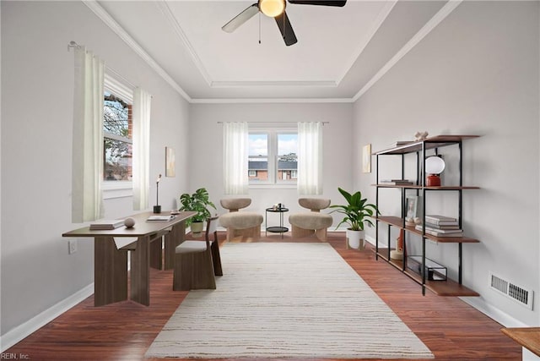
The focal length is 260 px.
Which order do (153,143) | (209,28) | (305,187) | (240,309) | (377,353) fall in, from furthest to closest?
(305,187) > (153,143) > (209,28) > (240,309) > (377,353)

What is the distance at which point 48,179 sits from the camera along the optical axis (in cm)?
205

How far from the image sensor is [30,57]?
1.89 metres

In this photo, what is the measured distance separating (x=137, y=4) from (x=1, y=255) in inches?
94.1

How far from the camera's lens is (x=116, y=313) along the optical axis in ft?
7.06

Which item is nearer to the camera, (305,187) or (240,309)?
(240,309)

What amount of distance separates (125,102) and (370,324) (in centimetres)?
358

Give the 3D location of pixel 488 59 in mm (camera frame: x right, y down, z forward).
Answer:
(1776, -979, 2107)

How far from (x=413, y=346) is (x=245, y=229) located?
343cm

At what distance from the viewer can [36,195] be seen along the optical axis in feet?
6.39

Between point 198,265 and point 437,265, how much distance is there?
8.12 ft

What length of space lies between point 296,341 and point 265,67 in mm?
3714

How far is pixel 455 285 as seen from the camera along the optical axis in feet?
7.80

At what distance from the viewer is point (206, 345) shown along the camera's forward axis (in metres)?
1.75

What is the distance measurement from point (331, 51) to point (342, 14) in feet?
2.72

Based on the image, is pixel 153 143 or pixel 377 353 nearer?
pixel 377 353

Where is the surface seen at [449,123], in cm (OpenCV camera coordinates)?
(176, -56, 255)

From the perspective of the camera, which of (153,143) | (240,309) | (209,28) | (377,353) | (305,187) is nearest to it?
(377,353)

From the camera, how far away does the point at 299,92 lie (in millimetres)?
5043

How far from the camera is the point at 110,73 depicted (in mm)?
2822

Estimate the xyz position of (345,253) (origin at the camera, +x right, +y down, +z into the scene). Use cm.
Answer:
(114, 109, 390)

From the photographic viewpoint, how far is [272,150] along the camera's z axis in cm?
567

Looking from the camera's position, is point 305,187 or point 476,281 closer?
point 476,281
